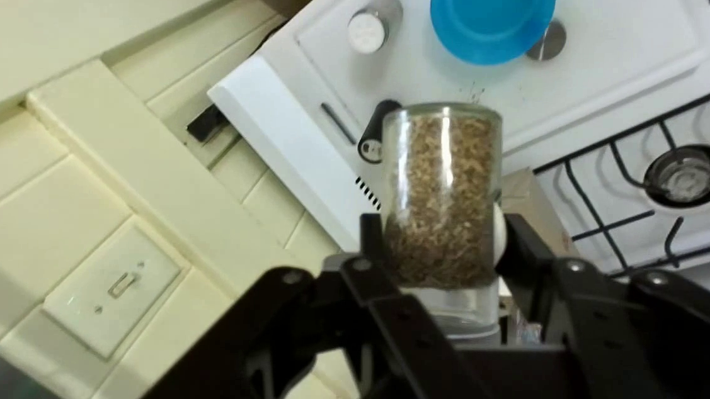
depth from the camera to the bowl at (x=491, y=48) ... 502 millimeters.
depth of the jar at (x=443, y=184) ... 144 millimeters.
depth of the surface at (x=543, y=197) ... 631 millimeters.
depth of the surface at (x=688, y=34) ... 467 millimeters.
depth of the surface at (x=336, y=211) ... 657 millimeters.
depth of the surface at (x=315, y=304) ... 117 millimeters.
